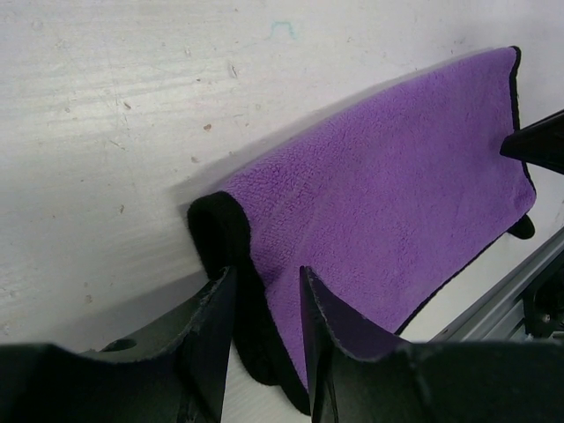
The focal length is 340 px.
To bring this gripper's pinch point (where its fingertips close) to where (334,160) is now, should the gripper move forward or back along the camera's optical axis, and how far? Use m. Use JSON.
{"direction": "forward", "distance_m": 0.032}

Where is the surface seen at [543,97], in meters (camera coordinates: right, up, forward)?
(0.258, 0.118, 0.343)

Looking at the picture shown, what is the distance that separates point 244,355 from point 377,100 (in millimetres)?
157

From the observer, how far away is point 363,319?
0.293 ft

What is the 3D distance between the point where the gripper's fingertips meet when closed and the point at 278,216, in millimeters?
28

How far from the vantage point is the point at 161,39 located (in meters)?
0.14

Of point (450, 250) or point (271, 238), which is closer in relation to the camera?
point (271, 238)

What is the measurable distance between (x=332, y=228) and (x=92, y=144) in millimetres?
119

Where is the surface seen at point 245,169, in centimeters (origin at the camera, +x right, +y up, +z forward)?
(-1.9, 2.0, 15.6)

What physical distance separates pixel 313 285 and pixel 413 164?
0.14 meters

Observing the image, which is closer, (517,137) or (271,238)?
(271,238)

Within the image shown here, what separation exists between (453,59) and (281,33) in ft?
0.50

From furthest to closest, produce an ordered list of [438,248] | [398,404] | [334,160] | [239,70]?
[438,248] → [334,160] → [239,70] → [398,404]

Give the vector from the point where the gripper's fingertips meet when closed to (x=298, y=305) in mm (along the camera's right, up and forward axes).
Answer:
(14, -23, 29)

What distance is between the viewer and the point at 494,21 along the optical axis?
0.28 metres

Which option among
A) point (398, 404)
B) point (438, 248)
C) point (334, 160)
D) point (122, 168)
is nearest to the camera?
point (398, 404)

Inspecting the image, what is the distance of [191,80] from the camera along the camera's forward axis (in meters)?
0.14

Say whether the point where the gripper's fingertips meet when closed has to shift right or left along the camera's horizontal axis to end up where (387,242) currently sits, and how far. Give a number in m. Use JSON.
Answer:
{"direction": "right", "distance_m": 0.070}

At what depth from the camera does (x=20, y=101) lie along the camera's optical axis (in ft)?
0.38

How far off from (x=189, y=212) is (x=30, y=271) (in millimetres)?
60

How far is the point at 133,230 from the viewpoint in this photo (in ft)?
0.45

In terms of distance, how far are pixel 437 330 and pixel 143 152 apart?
0.25m

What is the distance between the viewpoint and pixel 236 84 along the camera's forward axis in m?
0.16

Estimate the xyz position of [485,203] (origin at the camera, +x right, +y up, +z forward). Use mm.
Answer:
(160, 9, 276)

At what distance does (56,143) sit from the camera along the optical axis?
4.75 inches

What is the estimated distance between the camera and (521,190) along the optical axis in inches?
11.91

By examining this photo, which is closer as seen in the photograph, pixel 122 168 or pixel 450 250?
pixel 122 168
